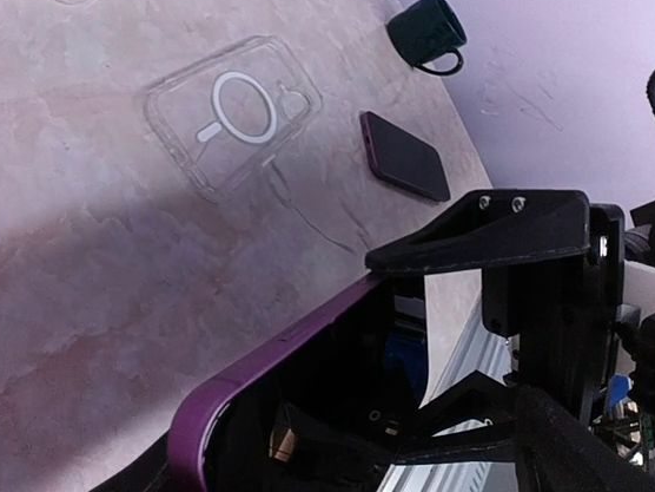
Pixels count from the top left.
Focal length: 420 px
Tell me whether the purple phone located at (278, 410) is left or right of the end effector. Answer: The answer is left.
